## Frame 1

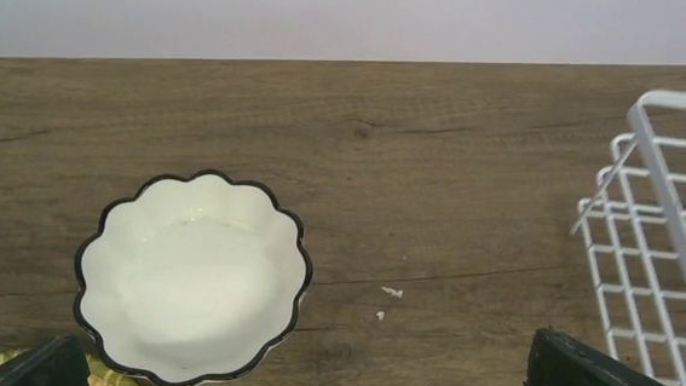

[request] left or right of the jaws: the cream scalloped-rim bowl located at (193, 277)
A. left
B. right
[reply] A
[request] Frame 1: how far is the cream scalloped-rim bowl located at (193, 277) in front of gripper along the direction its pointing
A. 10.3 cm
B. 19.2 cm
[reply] B
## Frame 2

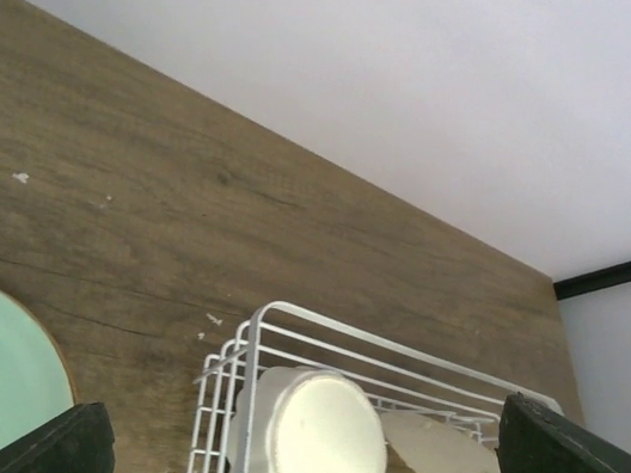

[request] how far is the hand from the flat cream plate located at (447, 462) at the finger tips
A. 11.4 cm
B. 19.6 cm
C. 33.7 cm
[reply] C
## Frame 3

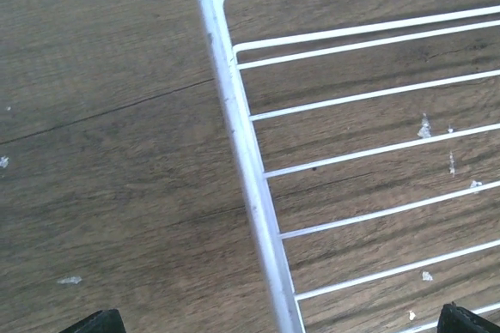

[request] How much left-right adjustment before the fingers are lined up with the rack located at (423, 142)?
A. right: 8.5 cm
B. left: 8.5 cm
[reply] A
